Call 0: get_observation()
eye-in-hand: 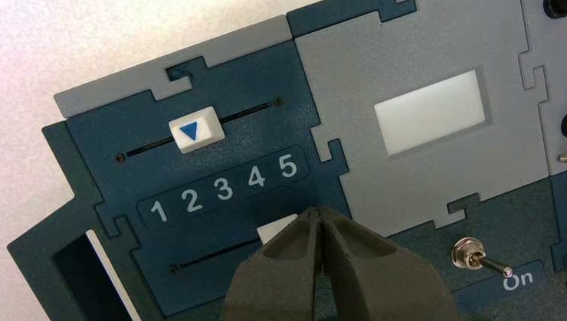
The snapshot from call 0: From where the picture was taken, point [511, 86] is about 146 millimeters away.
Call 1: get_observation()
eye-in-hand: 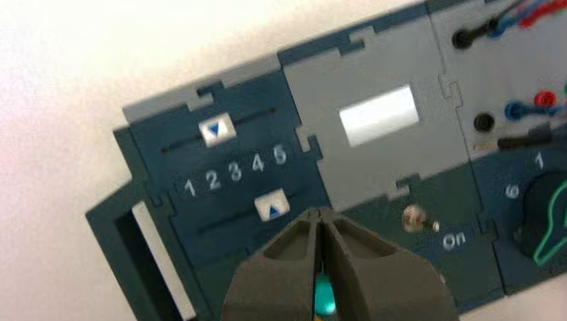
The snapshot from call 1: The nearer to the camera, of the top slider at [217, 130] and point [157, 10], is the top slider at [217, 130].
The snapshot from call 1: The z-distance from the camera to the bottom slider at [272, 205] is 202 millimeters.
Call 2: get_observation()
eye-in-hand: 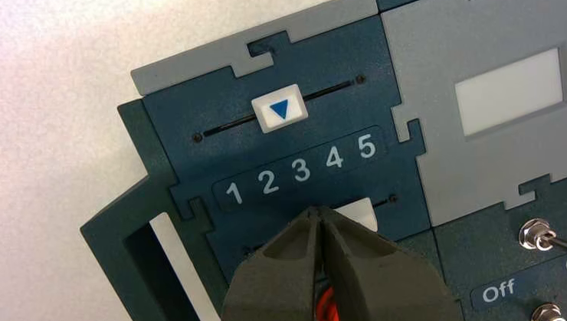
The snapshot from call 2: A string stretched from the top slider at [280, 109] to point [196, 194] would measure 53 millimeters.
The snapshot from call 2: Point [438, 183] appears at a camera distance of 149 millimeters.
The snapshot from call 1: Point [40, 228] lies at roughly 296 millimeters from the camera.
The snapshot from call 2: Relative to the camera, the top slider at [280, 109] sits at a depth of 120 millimeters.
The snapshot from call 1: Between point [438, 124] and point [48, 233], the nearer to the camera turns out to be point [438, 124].
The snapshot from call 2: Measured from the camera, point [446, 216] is 153 millimeters away.
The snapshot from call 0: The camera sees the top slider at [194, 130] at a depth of 126 millimeters.
